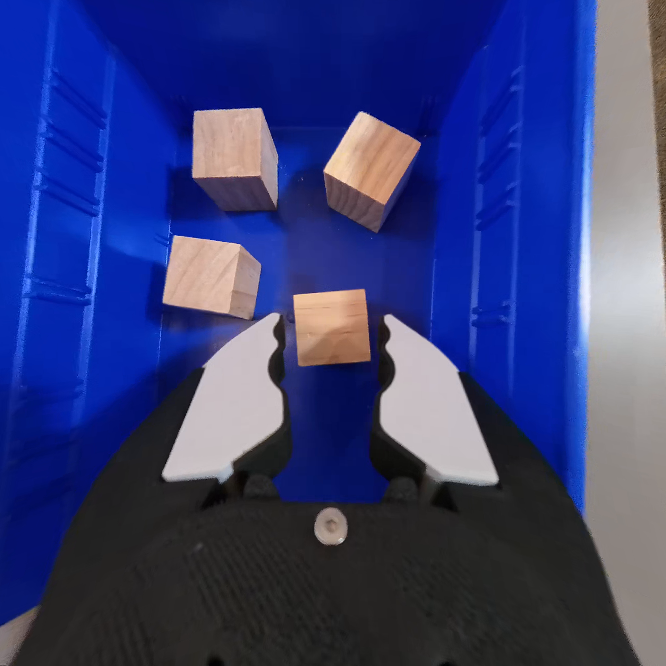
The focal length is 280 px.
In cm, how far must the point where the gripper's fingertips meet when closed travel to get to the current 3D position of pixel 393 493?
9.7

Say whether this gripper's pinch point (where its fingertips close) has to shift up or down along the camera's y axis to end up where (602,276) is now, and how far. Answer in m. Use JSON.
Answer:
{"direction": "up", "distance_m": 0.029}

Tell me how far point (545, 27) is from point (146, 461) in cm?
18.6

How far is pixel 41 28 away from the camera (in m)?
0.119

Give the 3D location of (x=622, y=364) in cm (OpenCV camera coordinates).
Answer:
(18.4, 2.0, 17.8)

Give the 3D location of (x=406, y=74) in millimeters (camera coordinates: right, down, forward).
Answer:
(41, -143, 155)

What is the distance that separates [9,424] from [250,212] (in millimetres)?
163

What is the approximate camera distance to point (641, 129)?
18.3 centimetres

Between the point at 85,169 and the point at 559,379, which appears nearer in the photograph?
the point at 559,379

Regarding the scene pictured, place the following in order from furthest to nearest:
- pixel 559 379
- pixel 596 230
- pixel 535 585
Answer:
pixel 596 230 → pixel 559 379 → pixel 535 585

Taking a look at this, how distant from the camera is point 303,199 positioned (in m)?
0.191

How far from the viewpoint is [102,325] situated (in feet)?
0.495

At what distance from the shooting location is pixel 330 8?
129 millimetres

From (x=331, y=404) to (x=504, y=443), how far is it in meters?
0.125

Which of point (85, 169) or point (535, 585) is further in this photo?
point (85, 169)

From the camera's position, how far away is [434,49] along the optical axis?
142 millimetres

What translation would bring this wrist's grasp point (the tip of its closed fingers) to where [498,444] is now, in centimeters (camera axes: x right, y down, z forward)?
(4.2, 3.5, -7.5)

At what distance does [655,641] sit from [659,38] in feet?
5.057

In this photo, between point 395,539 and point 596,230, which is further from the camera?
point 596,230

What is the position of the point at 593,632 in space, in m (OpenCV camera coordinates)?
(0.040, 0.046, 0.043)

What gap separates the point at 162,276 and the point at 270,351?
0.137m

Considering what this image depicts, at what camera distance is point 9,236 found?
113 millimetres

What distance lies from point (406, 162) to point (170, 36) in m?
0.137

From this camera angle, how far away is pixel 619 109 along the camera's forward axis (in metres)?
0.184

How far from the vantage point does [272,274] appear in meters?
0.191

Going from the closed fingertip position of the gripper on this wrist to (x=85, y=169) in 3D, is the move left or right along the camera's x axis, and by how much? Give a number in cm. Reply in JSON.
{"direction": "left", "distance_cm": 12.3}

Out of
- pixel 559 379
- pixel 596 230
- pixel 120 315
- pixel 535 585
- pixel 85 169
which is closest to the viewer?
pixel 535 585
